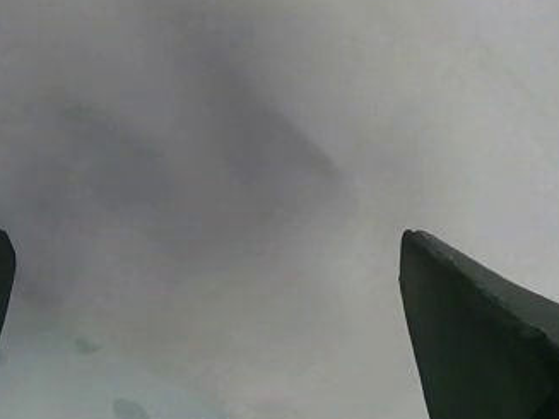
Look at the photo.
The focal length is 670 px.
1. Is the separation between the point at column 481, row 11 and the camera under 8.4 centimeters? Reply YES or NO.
NO.
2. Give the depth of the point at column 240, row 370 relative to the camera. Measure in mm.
190 millimeters.
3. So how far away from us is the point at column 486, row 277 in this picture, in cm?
12 centimeters.
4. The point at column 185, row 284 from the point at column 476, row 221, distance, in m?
0.08 meters.
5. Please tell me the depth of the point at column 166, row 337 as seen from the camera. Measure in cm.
18 centimeters.
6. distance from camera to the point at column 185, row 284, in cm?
18 centimeters.
